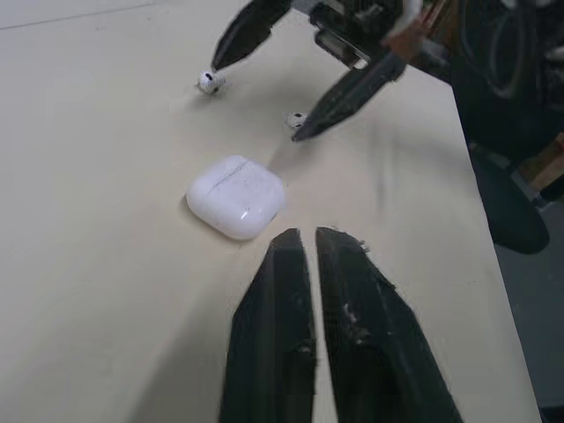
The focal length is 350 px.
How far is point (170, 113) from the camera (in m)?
0.23
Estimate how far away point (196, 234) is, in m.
0.17
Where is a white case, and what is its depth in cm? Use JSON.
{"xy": [238, 196], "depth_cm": 17.6}
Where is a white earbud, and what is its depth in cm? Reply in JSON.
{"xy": [210, 83], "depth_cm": 26.4}
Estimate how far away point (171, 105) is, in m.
0.24
